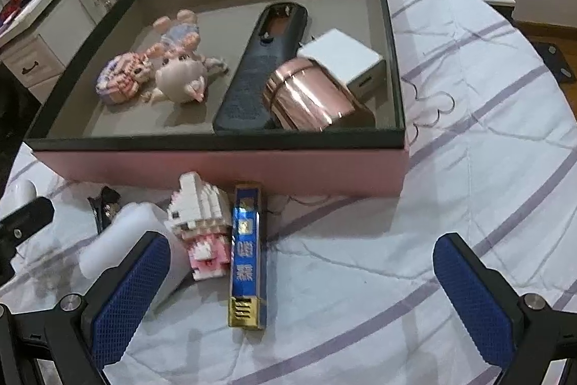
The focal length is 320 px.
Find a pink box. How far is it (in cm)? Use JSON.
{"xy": [224, 164], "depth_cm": 16.2}
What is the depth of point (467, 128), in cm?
18.3
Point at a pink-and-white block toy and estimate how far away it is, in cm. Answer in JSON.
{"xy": [203, 226], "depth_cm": 14.5}
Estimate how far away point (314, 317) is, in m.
0.14
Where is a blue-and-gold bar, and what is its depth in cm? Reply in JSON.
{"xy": [247, 256], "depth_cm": 15.1}
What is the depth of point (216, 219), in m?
0.15
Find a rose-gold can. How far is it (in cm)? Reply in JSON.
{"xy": [310, 98], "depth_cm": 16.2}
